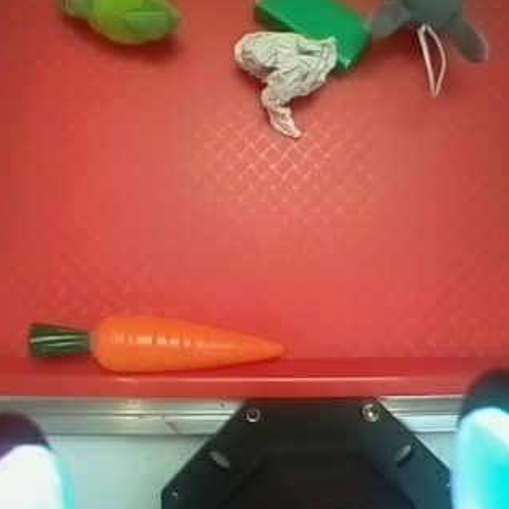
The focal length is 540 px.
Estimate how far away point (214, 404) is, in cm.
27.6
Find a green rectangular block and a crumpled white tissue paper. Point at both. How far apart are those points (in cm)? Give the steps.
Green rectangular block: at (317, 16), depth ~ 27.6 cm
Crumpled white tissue paper: at (283, 68), depth ~ 25.5 cm
Difference across the image ~ 4.0 cm
Depth difference = 27.6 - 25.5 = 2.1 cm
Straight-line distance = sqrt(difference across the image**2 + depth difference**2) = sqrt(4.0**2 + 2.1**2) = 4.5 cm
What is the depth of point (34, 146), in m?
0.282
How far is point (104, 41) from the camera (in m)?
0.288
